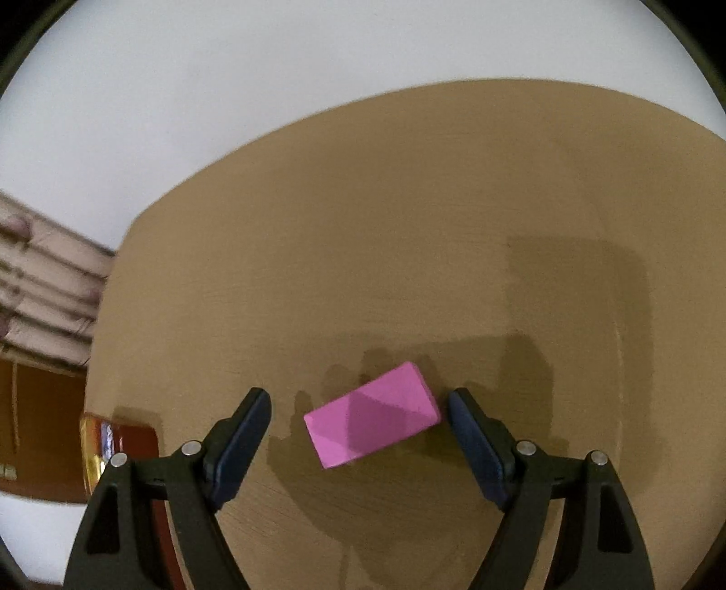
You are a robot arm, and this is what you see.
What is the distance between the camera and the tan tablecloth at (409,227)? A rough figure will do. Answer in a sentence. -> The tan tablecloth at (409,227) sits 130 millimeters from the camera.
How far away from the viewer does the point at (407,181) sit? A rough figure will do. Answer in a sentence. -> The depth of the point at (407,181) is 138 millimeters.
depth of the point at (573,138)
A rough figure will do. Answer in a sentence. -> The z-distance from the camera to the point at (573,138) is 106 millimeters.
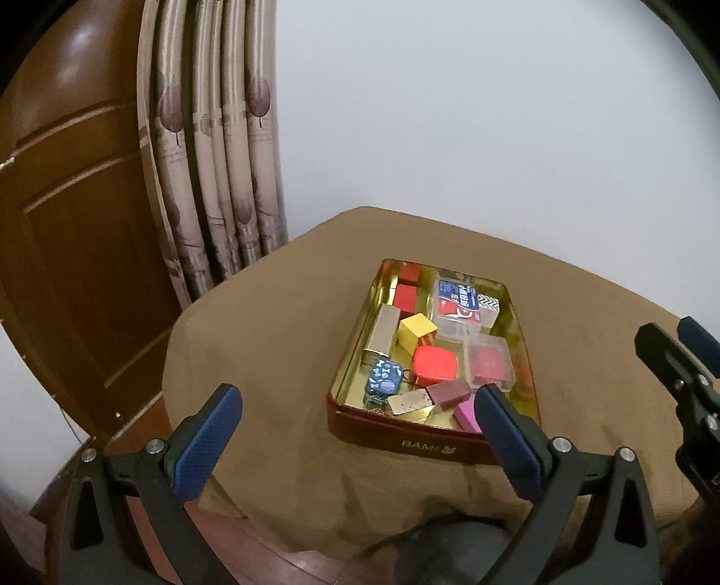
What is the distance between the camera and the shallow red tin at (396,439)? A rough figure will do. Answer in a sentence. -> The shallow red tin at (396,439) sits 176 millimeters from the camera.
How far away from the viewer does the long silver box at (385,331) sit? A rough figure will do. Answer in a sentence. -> The depth of the long silver box at (385,331) is 271 millimeters.
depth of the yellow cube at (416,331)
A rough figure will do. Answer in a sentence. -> The z-distance from the camera to the yellow cube at (416,331) is 258 millimeters.
